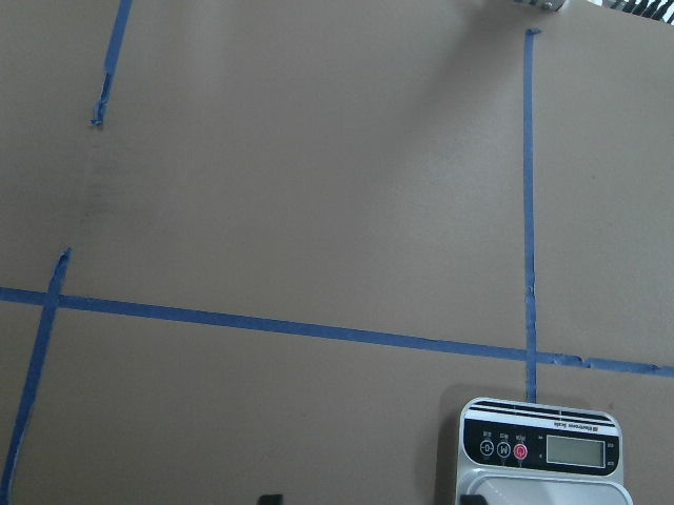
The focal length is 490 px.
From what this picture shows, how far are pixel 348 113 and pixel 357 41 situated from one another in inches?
3.11

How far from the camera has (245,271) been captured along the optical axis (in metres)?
0.406

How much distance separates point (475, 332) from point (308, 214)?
0.181m

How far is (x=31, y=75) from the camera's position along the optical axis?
0.409 m

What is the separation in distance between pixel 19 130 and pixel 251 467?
12.88 inches

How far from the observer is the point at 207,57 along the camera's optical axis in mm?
444

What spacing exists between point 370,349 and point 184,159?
226mm

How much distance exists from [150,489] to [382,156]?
333 mm

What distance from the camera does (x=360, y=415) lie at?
0.398 m

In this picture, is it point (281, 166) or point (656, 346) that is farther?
point (656, 346)

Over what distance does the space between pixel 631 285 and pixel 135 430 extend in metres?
0.461

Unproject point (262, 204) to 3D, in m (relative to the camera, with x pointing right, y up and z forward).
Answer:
(-0.064, 0.044, 0.422)

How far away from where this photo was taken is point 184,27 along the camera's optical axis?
1.463ft

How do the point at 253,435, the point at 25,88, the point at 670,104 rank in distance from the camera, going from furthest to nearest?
the point at 670,104 → the point at 25,88 → the point at 253,435

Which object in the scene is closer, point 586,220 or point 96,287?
point 96,287

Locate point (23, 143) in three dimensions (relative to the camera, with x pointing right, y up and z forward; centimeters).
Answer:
(-25.4, 9.1, 39.5)

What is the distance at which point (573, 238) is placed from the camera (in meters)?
0.475

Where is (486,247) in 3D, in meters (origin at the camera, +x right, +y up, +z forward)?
(0.138, 0.007, 0.454)

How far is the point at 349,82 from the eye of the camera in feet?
1.529

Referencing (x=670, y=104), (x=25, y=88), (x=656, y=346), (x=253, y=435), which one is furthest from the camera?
(x=670, y=104)

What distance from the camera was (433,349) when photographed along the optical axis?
0.423m

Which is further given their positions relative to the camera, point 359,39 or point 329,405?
point 359,39

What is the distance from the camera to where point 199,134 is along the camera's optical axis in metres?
0.426
